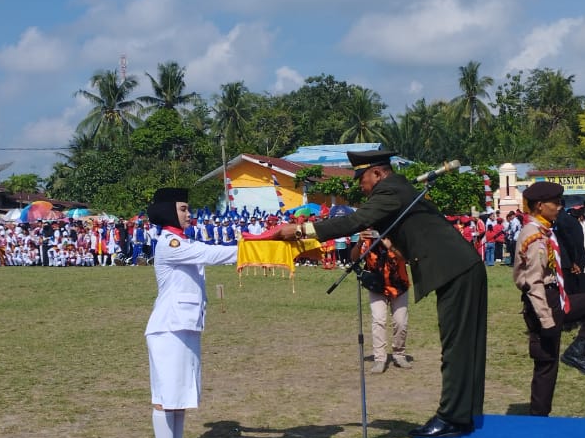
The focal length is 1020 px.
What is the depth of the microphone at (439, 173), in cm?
663.3
